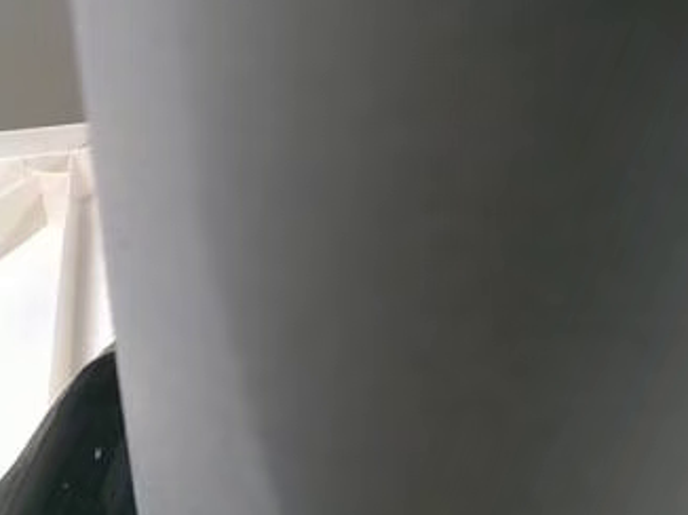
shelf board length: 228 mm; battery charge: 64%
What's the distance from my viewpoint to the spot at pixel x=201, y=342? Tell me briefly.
The spot at pixel x=201, y=342 sits 2.2 in from the camera.
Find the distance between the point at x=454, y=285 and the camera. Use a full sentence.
Along the camera's viewing axis, the point at x=454, y=285 is 1.9 in out.
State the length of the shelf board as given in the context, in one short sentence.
The shelf board is 228 mm long.
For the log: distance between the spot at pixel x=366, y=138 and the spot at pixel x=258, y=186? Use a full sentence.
A string stretched from the spot at pixel x=366, y=138 to the spot at pixel x=258, y=186 would measure 0.3 in.
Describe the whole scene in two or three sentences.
A smooth, blurry grey surface fills most of the view, paler on its left side and darker toward the right. Along the left edge there is a bright white area with pale, frame-like shapes. A glossy black rounded shape sits in the bottom-left corner.
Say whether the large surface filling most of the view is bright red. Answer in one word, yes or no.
No
